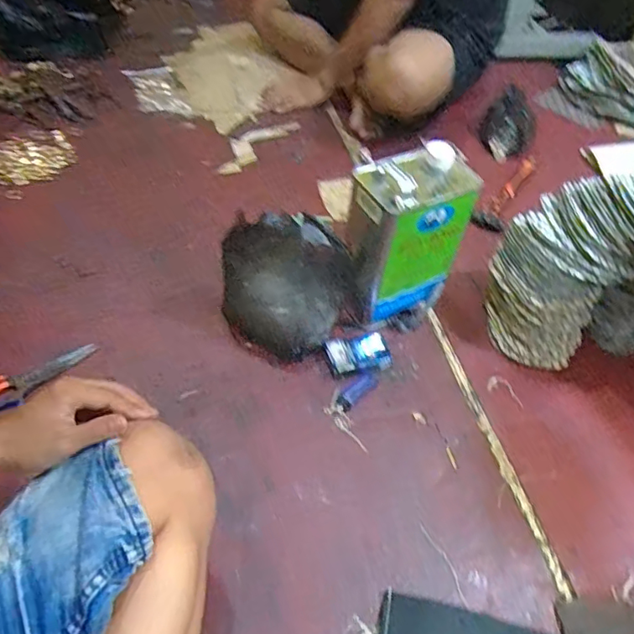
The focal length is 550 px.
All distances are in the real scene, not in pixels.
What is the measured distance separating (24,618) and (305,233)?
557 mm

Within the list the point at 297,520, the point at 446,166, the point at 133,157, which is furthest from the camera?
the point at 133,157

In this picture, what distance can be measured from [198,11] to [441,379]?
150.3cm

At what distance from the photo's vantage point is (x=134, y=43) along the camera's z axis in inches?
76.15

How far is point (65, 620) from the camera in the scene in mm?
429

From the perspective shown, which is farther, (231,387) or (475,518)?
(231,387)

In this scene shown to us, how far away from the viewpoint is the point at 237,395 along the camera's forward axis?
84.7 centimetres

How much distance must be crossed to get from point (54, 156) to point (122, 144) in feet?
0.511

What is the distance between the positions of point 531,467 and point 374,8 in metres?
1.022

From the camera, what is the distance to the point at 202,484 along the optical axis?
1.727 ft

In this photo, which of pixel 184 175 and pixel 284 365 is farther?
pixel 184 175

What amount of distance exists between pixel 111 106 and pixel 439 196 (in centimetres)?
113.7

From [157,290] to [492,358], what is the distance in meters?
0.585

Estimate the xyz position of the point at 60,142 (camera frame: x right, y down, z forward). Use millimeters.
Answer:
(-616, -420, 1354)

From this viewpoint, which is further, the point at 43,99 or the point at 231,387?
the point at 43,99

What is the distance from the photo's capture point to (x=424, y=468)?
0.755m

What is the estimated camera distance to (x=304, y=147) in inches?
53.19

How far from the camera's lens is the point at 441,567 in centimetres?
67.6

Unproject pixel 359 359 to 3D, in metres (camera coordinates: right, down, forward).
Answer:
(0.067, 0.068, 0.869)

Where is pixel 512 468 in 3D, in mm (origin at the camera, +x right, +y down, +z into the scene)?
(281, 218, 779)

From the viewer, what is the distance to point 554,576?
67.5 cm

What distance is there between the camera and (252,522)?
696 millimetres

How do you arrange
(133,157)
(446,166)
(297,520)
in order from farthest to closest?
1. (133,157)
2. (446,166)
3. (297,520)
